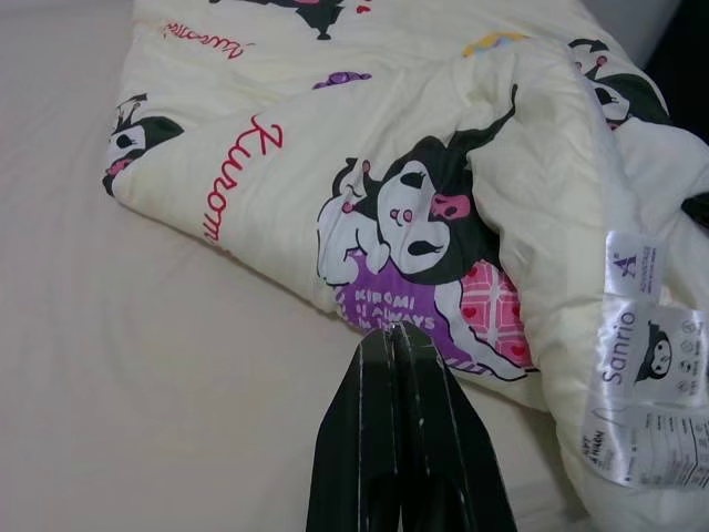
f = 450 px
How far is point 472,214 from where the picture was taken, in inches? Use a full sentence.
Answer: The estimated depth of point 472,214 from the camera is 14.6 inches.
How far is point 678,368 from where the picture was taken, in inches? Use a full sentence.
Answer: The estimated depth of point 678,368 from the camera is 11.2 inches.
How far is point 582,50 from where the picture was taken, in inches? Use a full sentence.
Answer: The estimated depth of point 582,50 from the camera is 21.6 inches.
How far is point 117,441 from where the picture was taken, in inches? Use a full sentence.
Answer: The estimated depth of point 117,441 from the camera is 15.0 inches.
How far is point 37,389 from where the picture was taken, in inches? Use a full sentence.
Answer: The estimated depth of point 37,389 from the camera is 16.2 inches.
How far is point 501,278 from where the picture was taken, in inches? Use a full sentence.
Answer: The estimated depth of point 501,278 from the camera is 13.2 inches.
